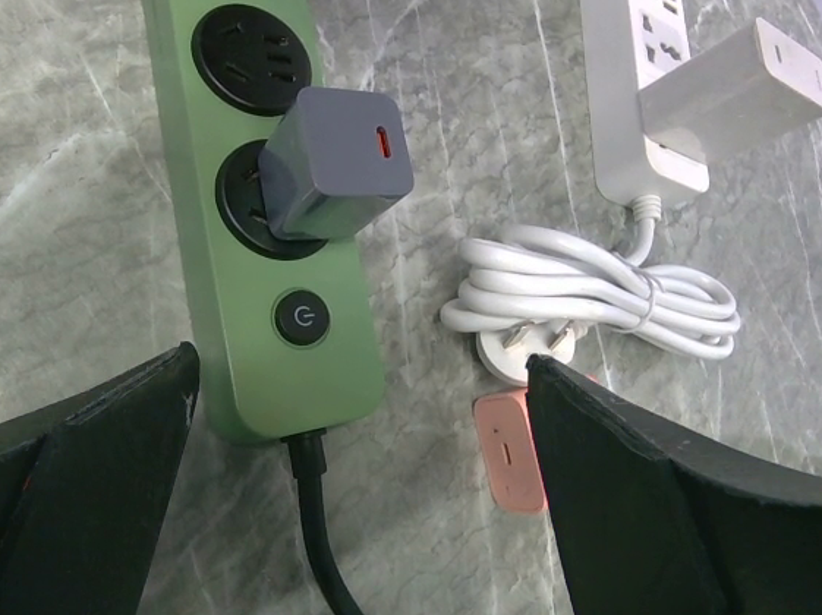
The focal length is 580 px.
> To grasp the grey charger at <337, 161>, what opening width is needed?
0.042 m
